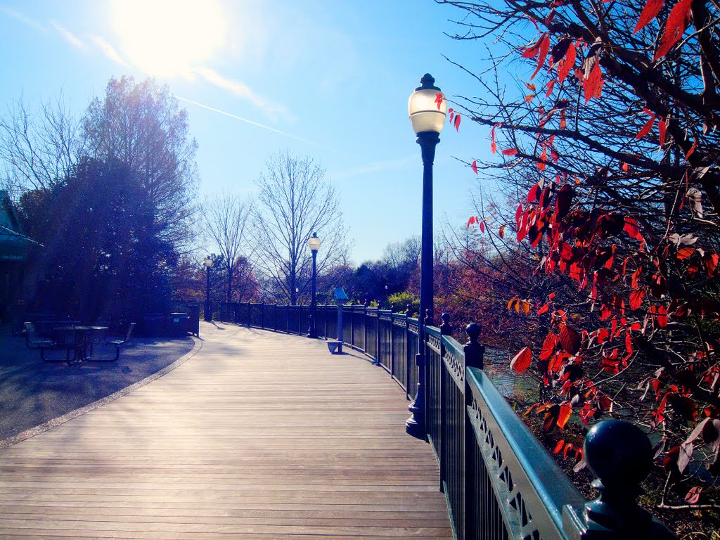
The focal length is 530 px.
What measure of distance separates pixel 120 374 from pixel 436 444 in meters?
8.39

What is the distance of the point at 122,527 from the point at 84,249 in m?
20.7

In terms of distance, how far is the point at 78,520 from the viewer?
4148 millimetres

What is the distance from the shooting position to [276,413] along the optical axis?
7828 millimetres

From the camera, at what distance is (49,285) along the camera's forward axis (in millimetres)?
22172

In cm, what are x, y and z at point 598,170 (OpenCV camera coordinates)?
(132, -55, 297)

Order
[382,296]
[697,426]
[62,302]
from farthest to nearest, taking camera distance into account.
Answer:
[382,296], [62,302], [697,426]

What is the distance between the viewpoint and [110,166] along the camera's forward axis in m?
22.9

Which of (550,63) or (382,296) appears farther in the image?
(382,296)

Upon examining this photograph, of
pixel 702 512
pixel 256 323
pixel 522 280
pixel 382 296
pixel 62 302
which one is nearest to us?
pixel 702 512

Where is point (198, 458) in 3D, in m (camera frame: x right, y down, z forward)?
(-1.73, 2.02, 5.72)

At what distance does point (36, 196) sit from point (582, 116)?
24224 mm

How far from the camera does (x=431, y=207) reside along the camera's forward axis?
21.8ft

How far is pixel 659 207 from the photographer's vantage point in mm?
4484

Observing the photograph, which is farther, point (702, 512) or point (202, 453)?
point (202, 453)

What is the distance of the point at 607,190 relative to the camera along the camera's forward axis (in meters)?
3.03

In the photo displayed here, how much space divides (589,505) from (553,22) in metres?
2.66

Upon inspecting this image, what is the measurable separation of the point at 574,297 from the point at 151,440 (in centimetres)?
537

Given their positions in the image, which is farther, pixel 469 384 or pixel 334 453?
pixel 334 453

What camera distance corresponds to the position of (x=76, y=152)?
901 inches

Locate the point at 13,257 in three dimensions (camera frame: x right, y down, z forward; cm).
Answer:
(-1450, -51, 2233)

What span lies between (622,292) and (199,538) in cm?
441

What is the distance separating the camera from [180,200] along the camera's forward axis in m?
25.9
